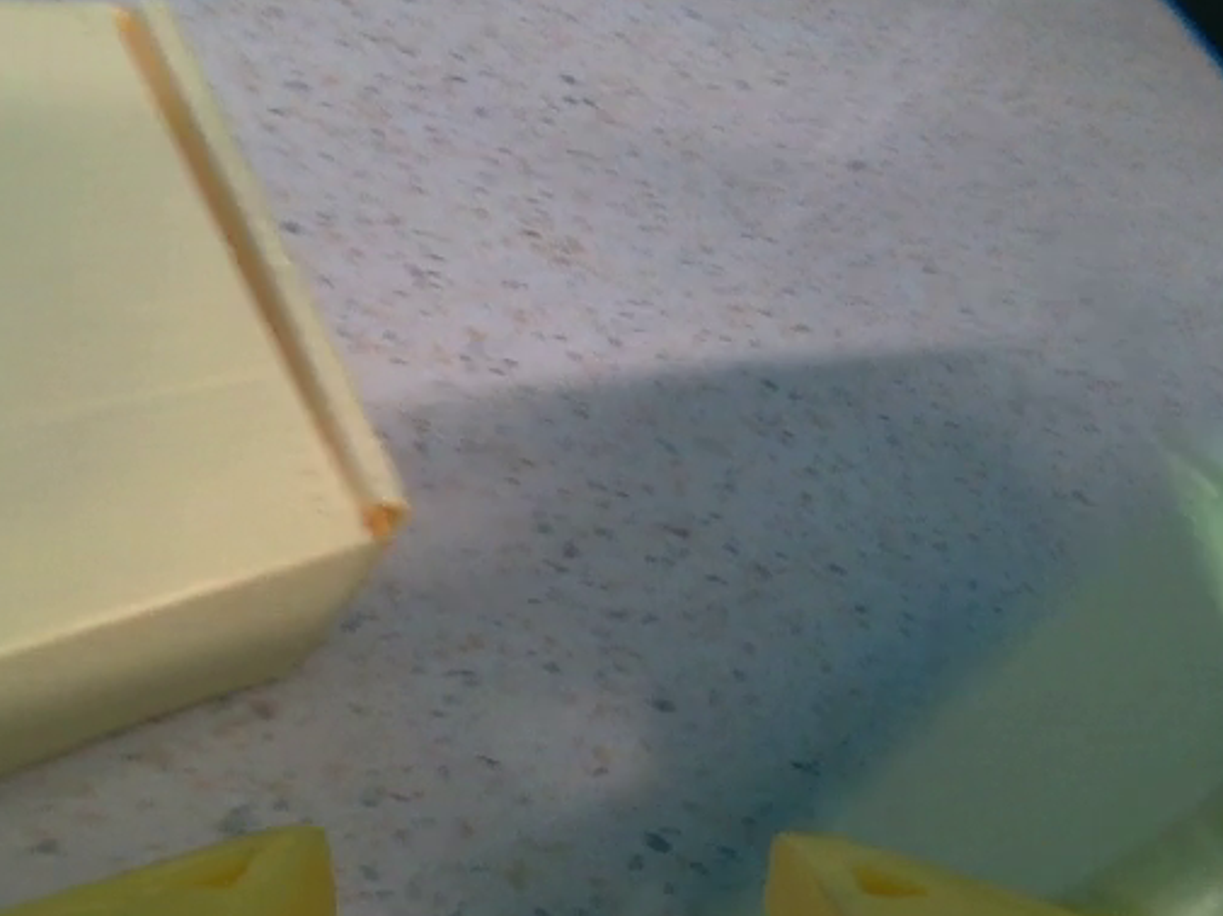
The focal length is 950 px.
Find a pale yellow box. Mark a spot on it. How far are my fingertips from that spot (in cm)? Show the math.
Where the fingertips would meet: at (550, 880), depth ≈ 9.3 cm
Pale yellow box: at (83, 485), depth ≈ 11.2 cm
Ahead = object depth - fingertip depth = 11.2 - 9.3 = 1.9 cm
Right of the fingertips ≈ -5.6 cm
Down from the fingertips ≈ -4.0 cm
Total distance = √(ahead² + right² + down²) = √(1.9² + (-5.6)² + (-4.0)²) = 7.1 cm
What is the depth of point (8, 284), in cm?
11.9
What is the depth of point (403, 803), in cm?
15.3
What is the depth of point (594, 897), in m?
0.16
